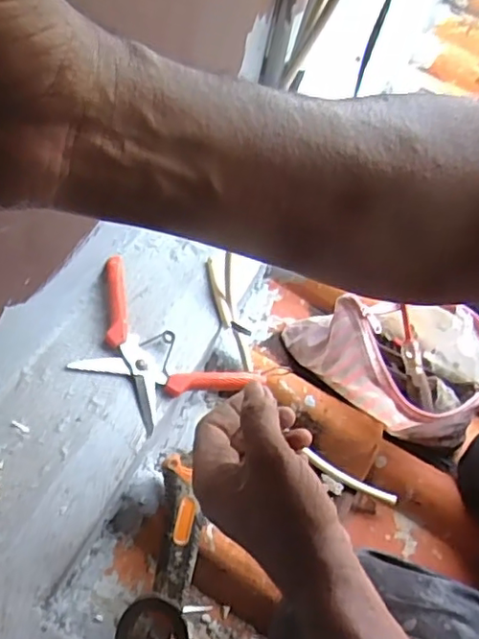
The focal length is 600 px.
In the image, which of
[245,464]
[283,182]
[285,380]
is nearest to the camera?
[283,182]

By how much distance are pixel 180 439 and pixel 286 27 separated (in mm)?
532

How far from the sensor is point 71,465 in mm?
449

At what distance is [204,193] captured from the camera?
253 millimetres

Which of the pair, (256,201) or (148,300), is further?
(148,300)

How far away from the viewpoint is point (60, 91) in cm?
19.9

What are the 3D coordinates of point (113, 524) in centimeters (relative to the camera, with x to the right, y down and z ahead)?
(-11.1, 17.9, 50.2)

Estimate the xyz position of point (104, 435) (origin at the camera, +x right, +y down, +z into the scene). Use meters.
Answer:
(-0.111, 0.095, 0.474)

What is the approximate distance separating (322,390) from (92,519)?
11.57 inches

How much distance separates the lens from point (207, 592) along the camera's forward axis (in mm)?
496

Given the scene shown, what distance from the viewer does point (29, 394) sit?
46.8cm

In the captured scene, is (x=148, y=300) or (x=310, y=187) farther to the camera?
(x=148, y=300)

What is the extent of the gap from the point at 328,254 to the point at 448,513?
0.427 m

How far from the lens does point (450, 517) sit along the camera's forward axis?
2.043 ft

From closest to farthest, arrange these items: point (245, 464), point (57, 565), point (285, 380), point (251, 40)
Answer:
point (245, 464) < point (57, 565) < point (285, 380) < point (251, 40)

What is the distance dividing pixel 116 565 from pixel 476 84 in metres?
1.178

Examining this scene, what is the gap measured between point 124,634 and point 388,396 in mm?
325

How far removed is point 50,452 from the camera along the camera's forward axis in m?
0.448

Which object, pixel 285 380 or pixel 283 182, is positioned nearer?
pixel 283 182

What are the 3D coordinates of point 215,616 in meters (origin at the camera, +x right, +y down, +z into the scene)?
(-0.021, 0.248, 0.486)

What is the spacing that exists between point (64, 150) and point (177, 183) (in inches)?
1.98

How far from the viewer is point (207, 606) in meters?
0.487

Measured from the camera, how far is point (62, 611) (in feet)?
1.469
